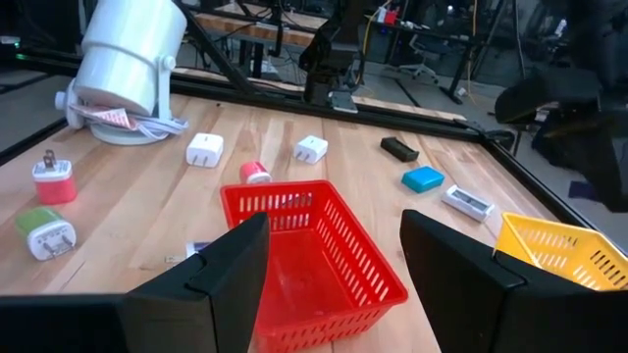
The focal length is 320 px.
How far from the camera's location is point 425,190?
47.1 centimetres

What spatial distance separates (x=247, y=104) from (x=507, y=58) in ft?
15.398

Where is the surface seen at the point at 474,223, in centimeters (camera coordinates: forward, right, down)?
(42.4, 21.5, 6.6)

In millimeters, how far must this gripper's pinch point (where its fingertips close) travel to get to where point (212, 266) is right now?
51

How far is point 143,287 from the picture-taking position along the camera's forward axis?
0.062m

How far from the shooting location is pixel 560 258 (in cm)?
35.8

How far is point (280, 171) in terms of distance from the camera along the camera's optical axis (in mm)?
450

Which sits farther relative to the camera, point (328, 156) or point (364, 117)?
point (364, 117)

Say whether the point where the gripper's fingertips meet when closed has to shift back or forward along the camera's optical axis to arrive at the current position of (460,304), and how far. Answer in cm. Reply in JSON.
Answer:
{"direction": "back", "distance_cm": 3.7}

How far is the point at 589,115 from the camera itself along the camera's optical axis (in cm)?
22.9

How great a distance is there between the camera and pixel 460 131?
2.230ft

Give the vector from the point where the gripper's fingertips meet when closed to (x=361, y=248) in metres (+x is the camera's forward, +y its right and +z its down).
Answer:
(0.165, 0.031, 0.046)

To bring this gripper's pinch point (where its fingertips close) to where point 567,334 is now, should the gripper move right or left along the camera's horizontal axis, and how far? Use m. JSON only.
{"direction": "right", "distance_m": 0.026}

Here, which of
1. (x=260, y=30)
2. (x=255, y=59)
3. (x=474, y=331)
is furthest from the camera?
(x=255, y=59)

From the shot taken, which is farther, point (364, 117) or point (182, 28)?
point (364, 117)

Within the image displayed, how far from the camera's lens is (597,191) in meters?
0.246

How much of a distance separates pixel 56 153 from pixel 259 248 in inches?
16.69

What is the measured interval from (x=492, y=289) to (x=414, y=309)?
256mm

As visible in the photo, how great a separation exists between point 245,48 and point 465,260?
10.179 ft

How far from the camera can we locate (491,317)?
0.203ft

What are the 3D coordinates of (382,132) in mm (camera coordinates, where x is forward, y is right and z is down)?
(639, 139, -81)

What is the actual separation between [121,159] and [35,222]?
15.7cm

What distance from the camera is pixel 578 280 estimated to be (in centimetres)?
35.0

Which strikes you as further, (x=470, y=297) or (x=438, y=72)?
(x=438, y=72)

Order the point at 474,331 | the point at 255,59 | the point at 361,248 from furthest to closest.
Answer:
the point at 255,59 > the point at 361,248 > the point at 474,331

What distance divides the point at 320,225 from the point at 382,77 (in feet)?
13.489

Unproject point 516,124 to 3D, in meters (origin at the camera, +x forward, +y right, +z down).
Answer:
(0.249, 0.160, -0.039)
